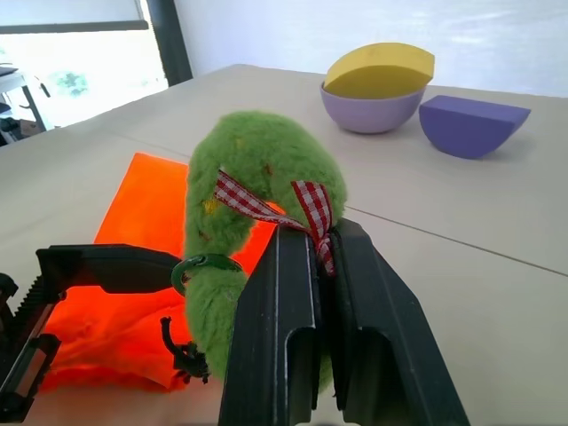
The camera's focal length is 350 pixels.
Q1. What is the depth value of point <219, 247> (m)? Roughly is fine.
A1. 0.11 m.

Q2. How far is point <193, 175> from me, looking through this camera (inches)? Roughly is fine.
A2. 4 in.

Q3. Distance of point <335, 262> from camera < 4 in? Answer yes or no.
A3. Yes.

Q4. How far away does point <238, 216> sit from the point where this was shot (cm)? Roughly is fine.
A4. 10 cm.

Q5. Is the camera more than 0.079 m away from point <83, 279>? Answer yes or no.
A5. Yes.

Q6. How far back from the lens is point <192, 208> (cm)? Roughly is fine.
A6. 11 cm.

